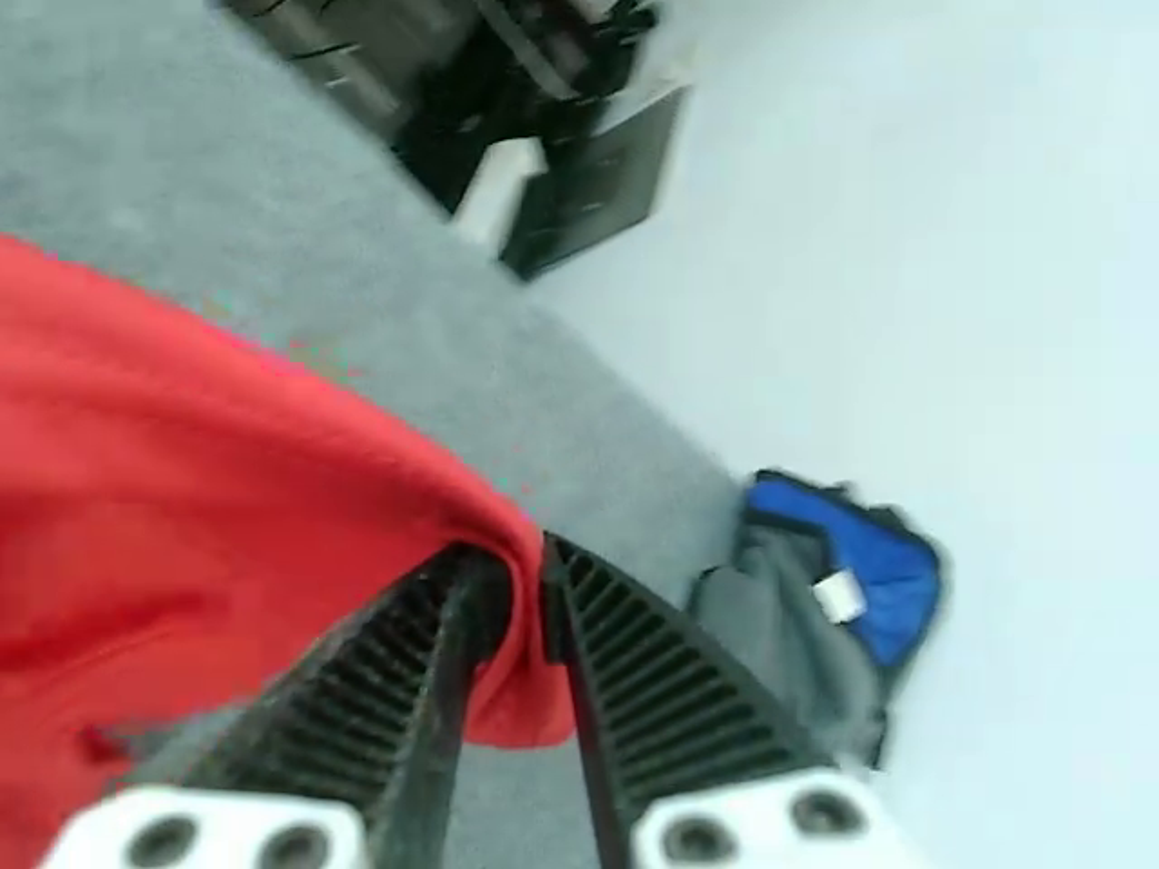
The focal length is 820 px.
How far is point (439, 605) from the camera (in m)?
0.11
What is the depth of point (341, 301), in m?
0.37
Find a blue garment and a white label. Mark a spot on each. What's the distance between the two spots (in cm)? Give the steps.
Blue garment: at (891, 562), depth ≈ 46.1 cm
White label: at (839, 596), depth ≈ 45.1 cm
Offset in the image plane ≈ 3.7 cm
Depth offset = 46.1 - 45.1 = 1.0 cm
Straight-line distance = √(offset in the image plane² + depth offset²) = √(3.7² + 1.0²) = 3.8 cm
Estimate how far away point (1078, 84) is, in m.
0.55
